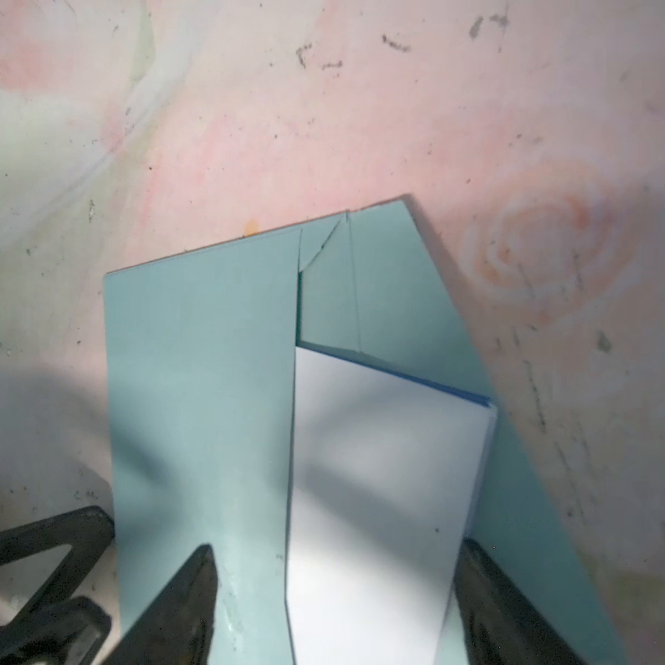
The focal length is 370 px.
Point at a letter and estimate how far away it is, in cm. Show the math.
Location: (383, 489)
Opposite edges: (290, 506), (471, 513)
Apparent size = √((471 - 290)² + (513 - 506)²) = 181 px
Real size ≈ 5.5 cm
Depth = focal length × real size / apparent size = 370 × 5.5 / 181 = 11.2 cm
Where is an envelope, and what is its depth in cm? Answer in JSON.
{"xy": [204, 403], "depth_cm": 13.7}
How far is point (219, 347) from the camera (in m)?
0.135
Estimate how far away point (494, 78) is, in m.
0.099
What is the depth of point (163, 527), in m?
0.145
